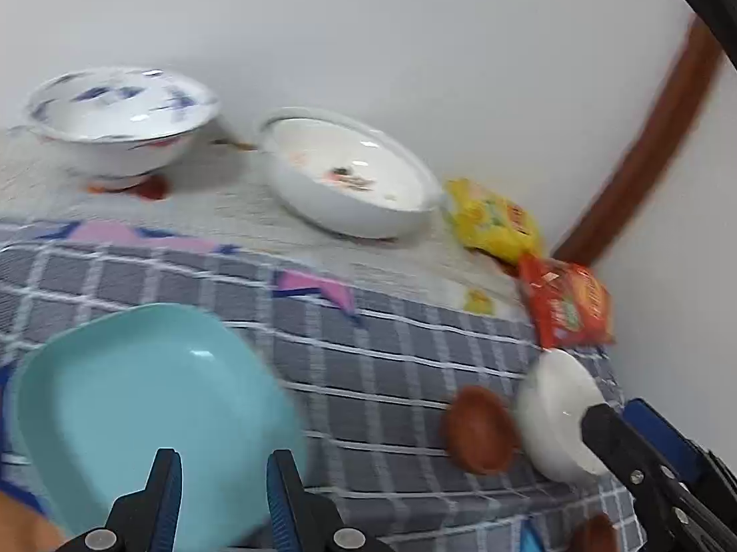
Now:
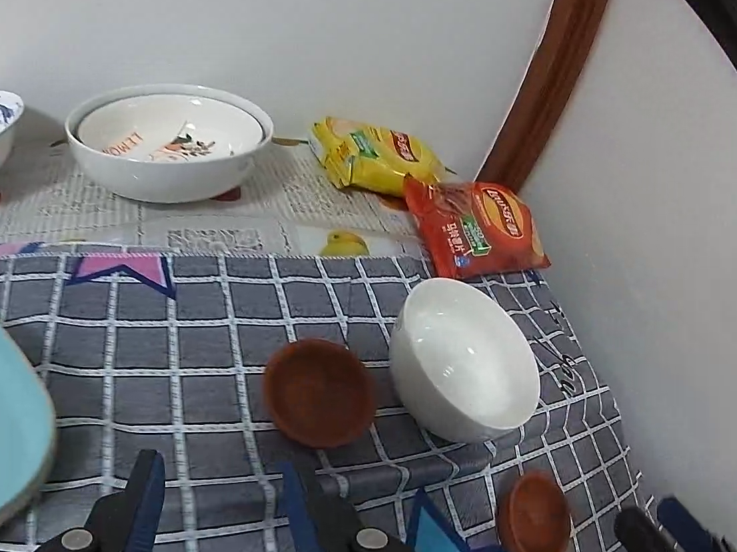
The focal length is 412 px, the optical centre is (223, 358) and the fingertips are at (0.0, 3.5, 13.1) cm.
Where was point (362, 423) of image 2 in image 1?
[506, 459]
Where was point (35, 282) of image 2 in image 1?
[238, 287]
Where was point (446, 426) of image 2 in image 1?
[554, 468]
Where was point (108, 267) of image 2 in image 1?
[305, 287]
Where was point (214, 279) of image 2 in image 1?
[391, 317]
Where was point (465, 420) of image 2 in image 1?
[573, 466]
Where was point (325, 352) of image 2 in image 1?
[488, 399]
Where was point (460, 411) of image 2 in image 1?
[572, 459]
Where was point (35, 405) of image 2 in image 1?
[281, 416]
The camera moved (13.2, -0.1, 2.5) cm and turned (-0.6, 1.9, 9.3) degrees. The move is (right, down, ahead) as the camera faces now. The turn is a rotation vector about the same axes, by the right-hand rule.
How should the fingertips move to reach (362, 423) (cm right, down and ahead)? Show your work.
Same point in image 1: (506, 459)
Lens distortion: too large to triangulate
Depth: about 23.0 cm
Right of the camera: about 8.2 cm
Down from the camera: about 3.8 cm
Offset = (right, down, depth) - fingertips = (8.2, 3.8, 23.0) - (0.0, 3.5, 13.1) = (8.2, 0.3, 9.9) cm
Is that point where the fingertips would close? no
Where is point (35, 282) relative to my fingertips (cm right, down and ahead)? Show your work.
Same point in image 1: (238, 287)
Lens distortion: too large to triangulate
Depth: about 27.9 cm
Right of the camera: about -13.9 cm
Down from the camera: about -5.6 cm
Offset = (right, down, depth) - fingertips = (-13.9, -5.6, 27.9) - (0.0, 3.5, 13.1) = (-13.9, -9.1, 14.8) cm
Is that point where the fingertips would close? no
